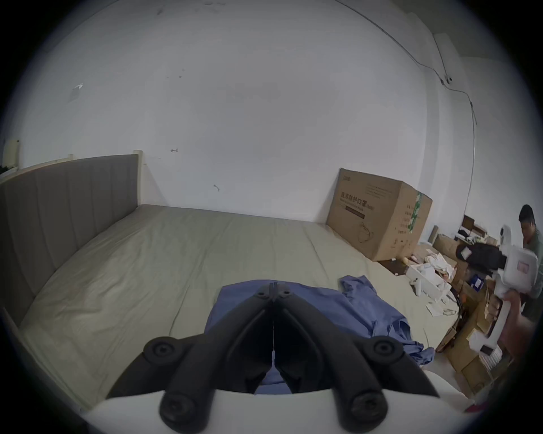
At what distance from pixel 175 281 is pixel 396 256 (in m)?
1.24

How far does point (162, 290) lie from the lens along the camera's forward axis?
35.8 centimetres

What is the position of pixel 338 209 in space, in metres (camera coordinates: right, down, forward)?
(0.532, -0.066, 1.214)

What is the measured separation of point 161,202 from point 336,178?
1366mm

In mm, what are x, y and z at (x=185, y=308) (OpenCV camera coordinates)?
(-221, 232, 332)

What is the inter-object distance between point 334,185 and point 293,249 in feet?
2.49

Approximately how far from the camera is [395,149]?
4.140 ft

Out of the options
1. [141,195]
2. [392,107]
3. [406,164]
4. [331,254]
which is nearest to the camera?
[331,254]

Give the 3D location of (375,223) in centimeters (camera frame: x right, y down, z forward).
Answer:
(62.4, 3.4, 83.8)

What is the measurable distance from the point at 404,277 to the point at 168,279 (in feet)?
3.66

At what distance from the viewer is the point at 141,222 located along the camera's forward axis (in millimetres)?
671

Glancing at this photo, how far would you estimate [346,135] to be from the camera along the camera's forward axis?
1.12 metres

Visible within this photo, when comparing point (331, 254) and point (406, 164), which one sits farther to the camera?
point (406, 164)

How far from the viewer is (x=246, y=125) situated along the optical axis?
0.95 metres

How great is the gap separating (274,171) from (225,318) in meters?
1.10

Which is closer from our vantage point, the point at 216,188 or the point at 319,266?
the point at 319,266

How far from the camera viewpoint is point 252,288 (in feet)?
1.48

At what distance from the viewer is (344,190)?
1.15 metres

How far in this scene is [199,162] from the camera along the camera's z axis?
0.96 metres

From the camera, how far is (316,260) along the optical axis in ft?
2.36

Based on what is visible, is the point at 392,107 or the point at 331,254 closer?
the point at 331,254

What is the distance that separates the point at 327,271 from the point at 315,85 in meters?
1.26

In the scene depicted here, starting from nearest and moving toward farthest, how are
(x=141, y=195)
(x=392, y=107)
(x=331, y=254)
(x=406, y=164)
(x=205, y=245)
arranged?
(x=205, y=245), (x=331, y=254), (x=141, y=195), (x=392, y=107), (x=406, y=164)
